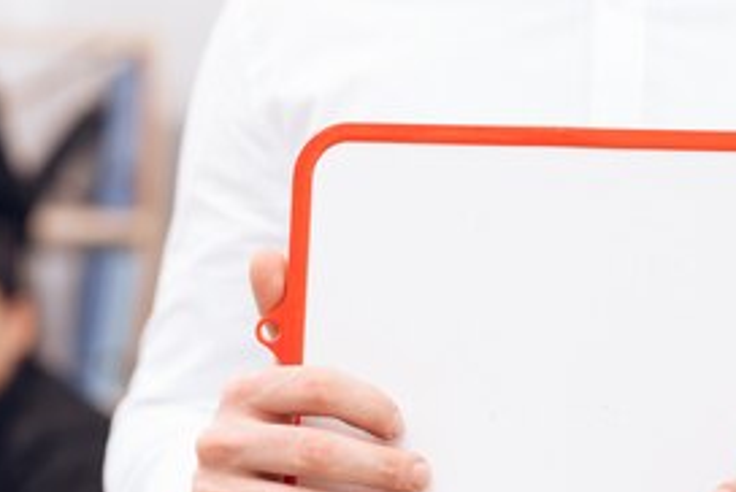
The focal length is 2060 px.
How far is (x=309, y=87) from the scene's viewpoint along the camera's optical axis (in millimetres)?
1120

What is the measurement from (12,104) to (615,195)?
3578 mm

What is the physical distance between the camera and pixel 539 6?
110cm

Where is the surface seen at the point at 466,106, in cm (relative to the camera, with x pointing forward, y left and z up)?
(109, -5, 7)

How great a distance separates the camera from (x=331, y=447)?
0.90 metres

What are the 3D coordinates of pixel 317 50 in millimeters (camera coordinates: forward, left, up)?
(1134, 28, 107)

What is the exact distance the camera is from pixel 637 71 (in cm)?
107

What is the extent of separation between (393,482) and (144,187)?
10.9ft

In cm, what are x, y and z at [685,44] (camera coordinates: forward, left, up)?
(107, -16, 10)

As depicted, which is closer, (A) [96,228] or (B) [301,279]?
(B) [301,279]

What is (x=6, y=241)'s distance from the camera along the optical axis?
2659 mm

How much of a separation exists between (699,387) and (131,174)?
3.35 meters

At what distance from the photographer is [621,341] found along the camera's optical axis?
0.93 metres

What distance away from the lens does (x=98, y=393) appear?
4.20 metres

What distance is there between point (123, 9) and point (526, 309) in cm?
358

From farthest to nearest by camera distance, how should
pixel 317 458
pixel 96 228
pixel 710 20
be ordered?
pixel 96 228 > pixel 710 20 > pixel 317 458

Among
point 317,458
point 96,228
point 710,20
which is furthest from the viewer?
point 96,228

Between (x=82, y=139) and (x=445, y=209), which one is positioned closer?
(x=445, y=209)

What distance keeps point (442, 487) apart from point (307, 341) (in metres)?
0.09

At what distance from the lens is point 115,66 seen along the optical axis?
431 cm

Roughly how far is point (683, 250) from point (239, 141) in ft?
1.01

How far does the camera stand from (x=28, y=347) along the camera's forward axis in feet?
8.59

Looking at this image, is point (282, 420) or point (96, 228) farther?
point (96, 228)
